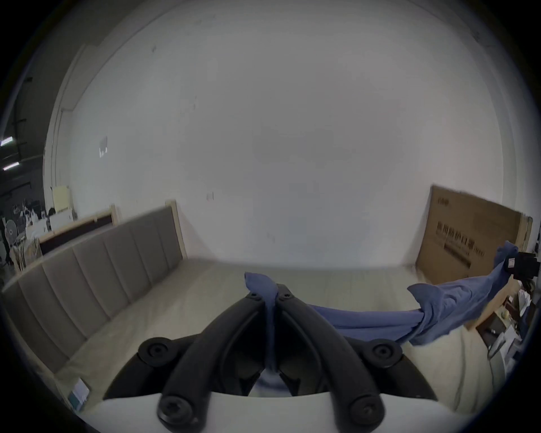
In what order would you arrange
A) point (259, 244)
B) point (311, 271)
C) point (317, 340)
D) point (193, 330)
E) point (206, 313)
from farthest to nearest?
1. point (259, 244)
2. point (311, 271)
3. point (206, 313)
4. point (193, 330)
5. point (317, 340)

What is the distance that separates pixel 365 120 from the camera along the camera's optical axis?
0.597 meters

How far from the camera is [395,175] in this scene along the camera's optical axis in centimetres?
63.6

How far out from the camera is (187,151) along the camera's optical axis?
0.801 metres

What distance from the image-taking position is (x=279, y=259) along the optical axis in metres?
0.871

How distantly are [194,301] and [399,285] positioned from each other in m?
0.950

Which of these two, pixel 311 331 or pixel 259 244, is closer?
pixel 311 331

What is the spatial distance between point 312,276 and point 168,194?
0.987 m

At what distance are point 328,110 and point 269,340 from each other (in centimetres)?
84.4

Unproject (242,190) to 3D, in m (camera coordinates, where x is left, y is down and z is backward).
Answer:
(0.147, -0.134, -0.808)

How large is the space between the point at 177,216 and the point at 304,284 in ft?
2.779

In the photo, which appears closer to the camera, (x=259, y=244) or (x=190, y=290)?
(x=190, y=290)

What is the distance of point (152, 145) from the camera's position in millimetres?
829

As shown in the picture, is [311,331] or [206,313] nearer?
[311,331]

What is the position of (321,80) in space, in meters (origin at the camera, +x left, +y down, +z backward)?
(-0.252, -0.676, -0.579)

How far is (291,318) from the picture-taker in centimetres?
7.0

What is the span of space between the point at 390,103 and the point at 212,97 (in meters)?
0.957

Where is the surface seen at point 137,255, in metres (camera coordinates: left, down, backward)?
(0.643, 0.184, -0.582)

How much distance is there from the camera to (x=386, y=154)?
621mm

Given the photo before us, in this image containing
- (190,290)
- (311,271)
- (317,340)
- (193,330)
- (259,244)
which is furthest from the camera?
(259,244)

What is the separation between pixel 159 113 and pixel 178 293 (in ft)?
3.670

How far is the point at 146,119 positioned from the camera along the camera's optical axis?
786 millimetres

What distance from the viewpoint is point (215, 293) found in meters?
0.637
